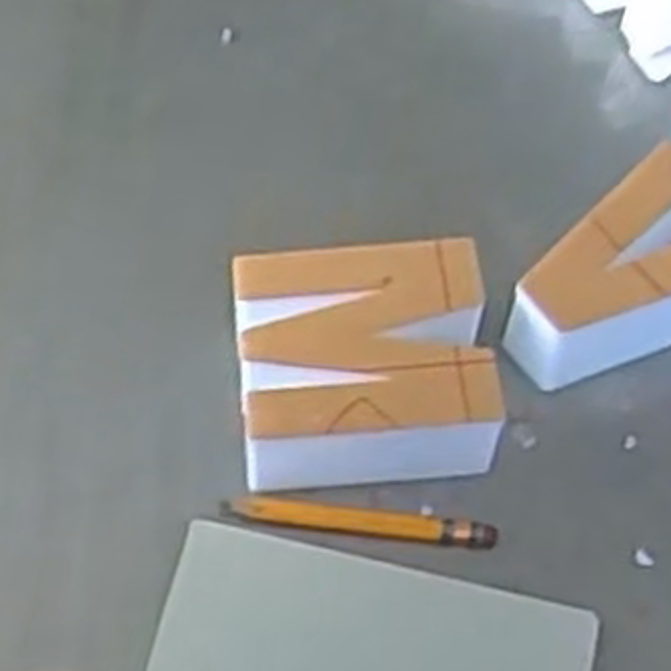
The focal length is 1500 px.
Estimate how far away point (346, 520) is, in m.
0.508
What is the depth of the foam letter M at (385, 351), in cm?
51.8
